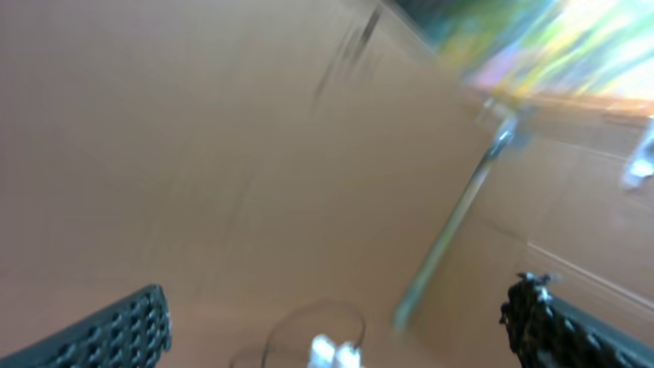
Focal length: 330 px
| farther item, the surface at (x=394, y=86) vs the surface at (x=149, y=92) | The surface at (x=394, y=86) |
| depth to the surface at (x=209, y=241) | 0.693 meters |
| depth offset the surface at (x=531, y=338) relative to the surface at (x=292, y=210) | -0.694 meters |
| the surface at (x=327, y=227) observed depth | 0.847 meters |
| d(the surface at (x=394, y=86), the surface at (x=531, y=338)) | 0.788 meters |
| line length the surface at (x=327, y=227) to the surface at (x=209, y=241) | 0.290 meters |
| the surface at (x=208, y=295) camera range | 0.732 meters |
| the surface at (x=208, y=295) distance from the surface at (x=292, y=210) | 0.264 meters |
